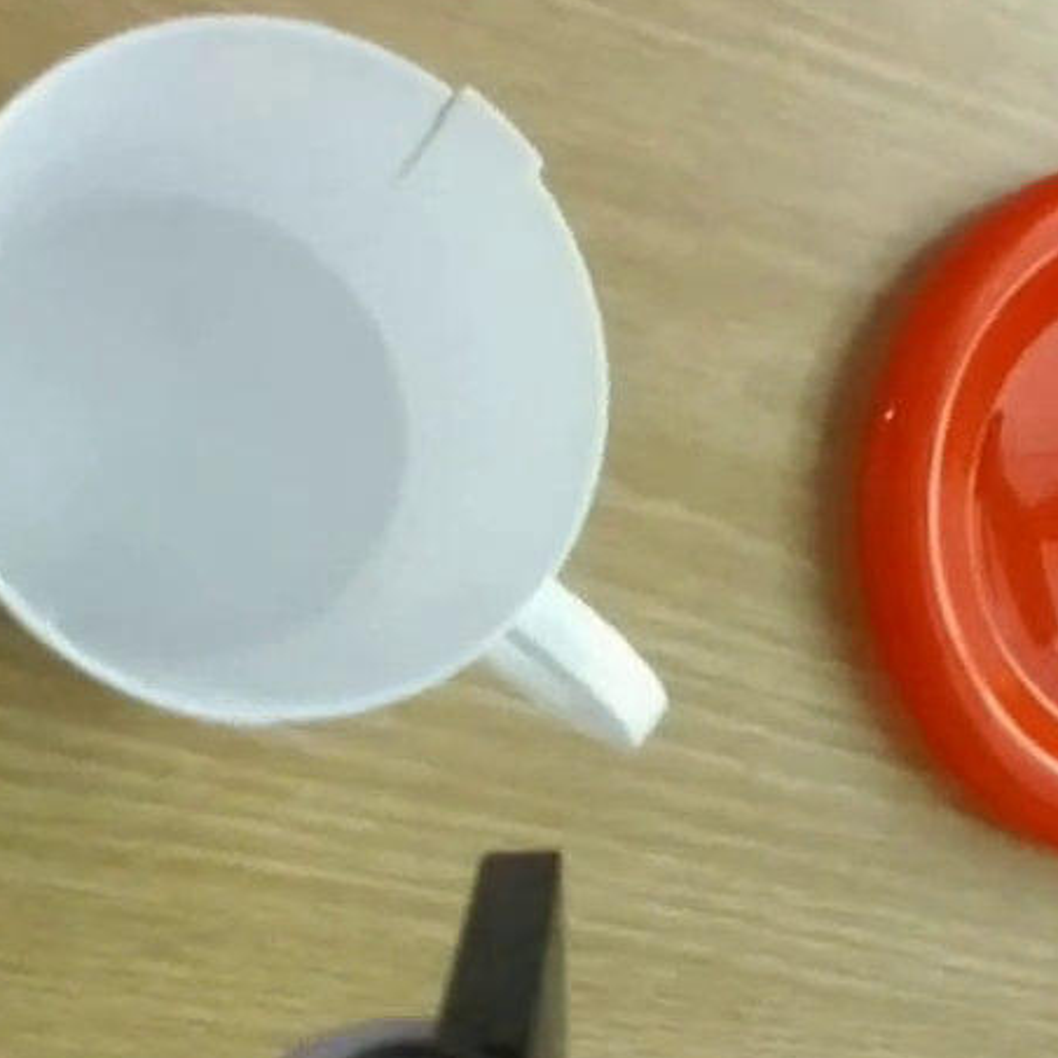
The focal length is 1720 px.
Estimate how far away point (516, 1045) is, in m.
0.125
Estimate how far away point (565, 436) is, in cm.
20.0
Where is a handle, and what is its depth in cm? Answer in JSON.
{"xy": [560, 656], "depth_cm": 20.3}
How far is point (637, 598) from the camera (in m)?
0.283
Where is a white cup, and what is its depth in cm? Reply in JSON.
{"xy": [258, 340], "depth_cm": 24.8}
